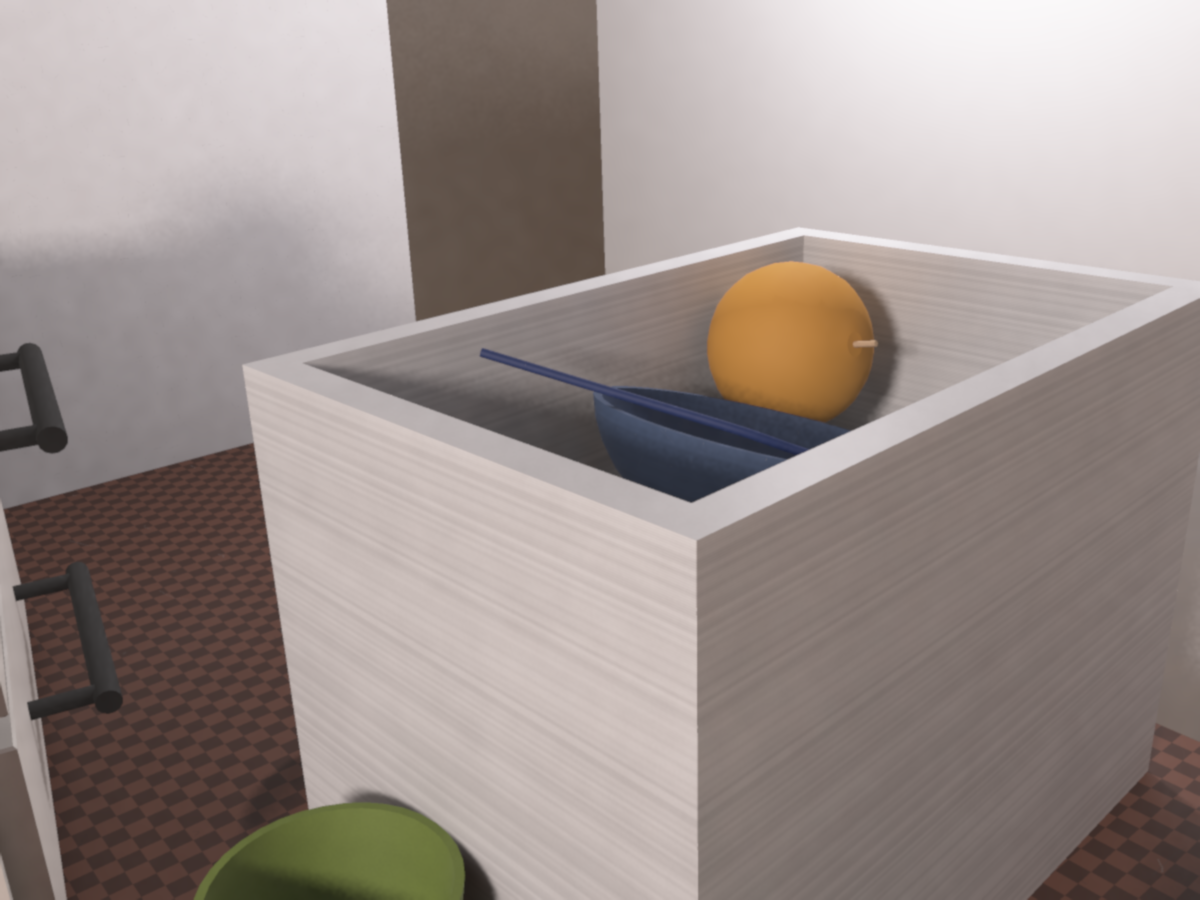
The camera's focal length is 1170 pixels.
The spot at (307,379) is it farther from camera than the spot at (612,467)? No
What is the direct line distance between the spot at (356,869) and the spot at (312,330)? About 642 millimeters
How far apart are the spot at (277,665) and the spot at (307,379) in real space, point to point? About 306 millimeters
